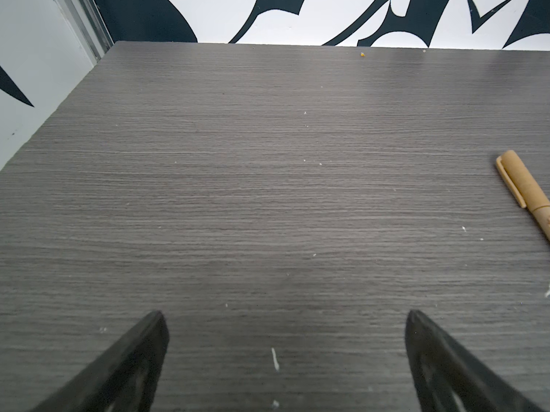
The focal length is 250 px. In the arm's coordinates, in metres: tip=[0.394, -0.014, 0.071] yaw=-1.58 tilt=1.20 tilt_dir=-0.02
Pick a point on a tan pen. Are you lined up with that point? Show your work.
Tan pen: at (523, 186)
Spot straight below the gripper: (279, 358)
Offset right in the image ≈ 0.202 m
Offset up in the image ≈ 0.107 m
Image right, in the arm's axes = (cos(yaw), sin(yaw)) = (cos(-1.58), sin(-1.58)) = (-0.009, -1.000)
Image up, in the arm's axes = (-sin(yaw), cos(yaw)) = (1.000, -0.009)
Move = offset right × image right + offset up × image up = 0.202 × (-0.009, -1.000) + 0.107 × (1.000, -0.009) = (0.105, -0.203) m
Target = tip + move = (0.394, -0.014) + (0.105, -0.203) = (0.499, -0.217) m
Length of the move = √(0.105² + (-0.203)²) = 0.229 m
Lined up (within 0.02 m)? 0.229 ≥ 0.02, so no
